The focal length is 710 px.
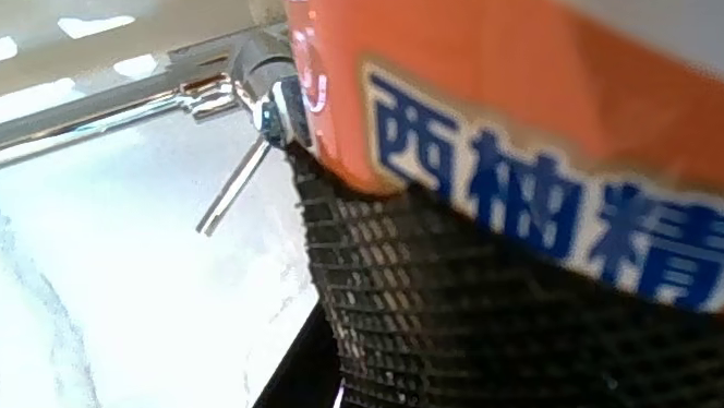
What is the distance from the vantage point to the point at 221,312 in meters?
0.64

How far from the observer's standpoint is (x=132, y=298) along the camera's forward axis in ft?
1.97

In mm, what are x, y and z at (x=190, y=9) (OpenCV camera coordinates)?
(-107, -123, 494)

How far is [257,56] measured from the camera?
1.439 ft

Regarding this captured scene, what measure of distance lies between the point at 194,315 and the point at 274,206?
12.1 cm

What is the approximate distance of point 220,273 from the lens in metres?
0.62

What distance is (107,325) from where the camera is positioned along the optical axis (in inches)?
23.83

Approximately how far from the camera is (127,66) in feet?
1.57

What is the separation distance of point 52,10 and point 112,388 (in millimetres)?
320

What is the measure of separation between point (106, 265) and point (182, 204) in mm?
76

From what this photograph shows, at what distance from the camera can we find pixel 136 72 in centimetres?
47.6

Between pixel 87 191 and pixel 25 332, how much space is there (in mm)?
131

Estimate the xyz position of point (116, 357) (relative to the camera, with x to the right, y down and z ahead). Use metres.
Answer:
(-0.204, 0.131, 0.623)

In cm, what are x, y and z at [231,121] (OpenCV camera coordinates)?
(-9.3, -5.9, 55.5)

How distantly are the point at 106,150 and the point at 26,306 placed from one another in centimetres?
14.2

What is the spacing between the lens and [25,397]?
61.2cm

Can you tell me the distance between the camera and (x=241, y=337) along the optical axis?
658 millimetres
